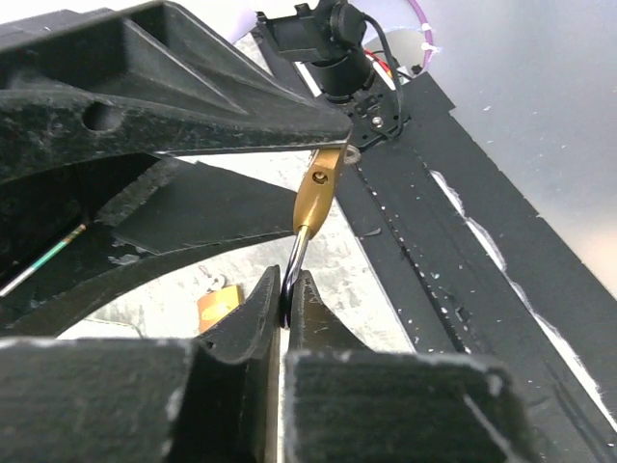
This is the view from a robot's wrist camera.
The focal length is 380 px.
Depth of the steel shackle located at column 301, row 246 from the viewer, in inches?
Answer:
Around 5.4 inches.
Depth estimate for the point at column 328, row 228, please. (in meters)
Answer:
Around 0.418 meters.
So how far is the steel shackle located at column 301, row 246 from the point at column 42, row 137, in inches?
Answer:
Around 3.3 inches.
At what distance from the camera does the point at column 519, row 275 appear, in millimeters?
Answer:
Around 317 millimeters.
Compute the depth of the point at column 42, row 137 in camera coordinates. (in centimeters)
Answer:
Around 8.4 centimeters.
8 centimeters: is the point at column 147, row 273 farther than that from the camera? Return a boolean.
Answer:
True
